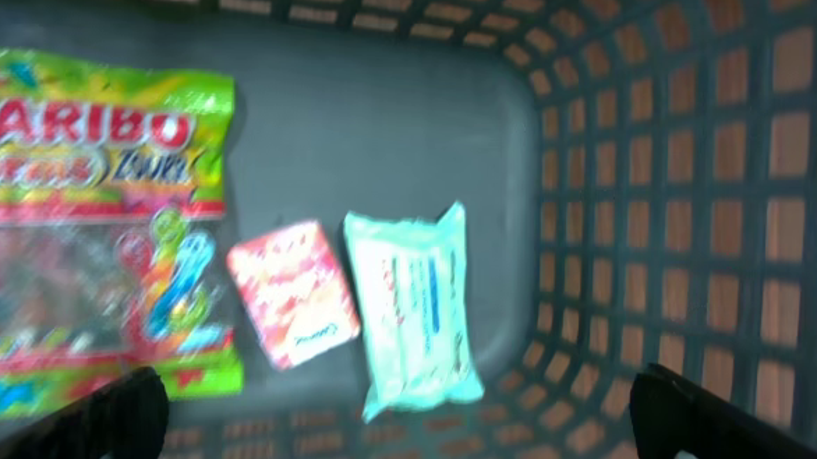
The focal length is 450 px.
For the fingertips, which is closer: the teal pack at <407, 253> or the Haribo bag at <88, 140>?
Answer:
The teal pack.
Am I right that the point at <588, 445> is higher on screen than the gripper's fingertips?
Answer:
No.
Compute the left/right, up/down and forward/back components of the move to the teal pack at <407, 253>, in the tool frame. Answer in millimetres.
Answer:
4mm to the right, 61mm down, 171mm forward.
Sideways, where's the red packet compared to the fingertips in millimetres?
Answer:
65mm to the left.
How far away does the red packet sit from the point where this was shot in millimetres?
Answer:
About 253mm.
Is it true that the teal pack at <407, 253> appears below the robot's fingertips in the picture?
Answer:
No.
